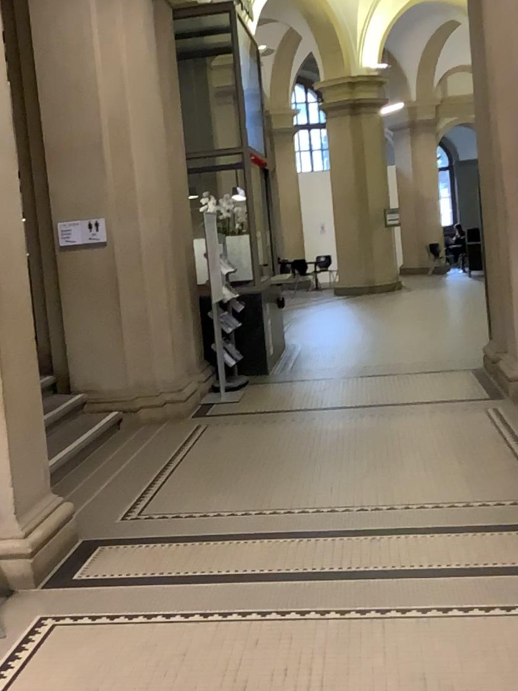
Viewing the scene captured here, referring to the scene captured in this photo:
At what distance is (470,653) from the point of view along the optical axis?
3.57 metres

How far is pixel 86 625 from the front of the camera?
4.03m

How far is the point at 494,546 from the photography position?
4.61 meters

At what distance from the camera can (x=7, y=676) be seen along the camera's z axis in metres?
3.62

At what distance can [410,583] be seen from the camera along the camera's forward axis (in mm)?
4252

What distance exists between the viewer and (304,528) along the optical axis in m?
4.99

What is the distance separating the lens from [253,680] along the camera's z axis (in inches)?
137

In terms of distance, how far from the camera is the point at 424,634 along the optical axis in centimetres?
375
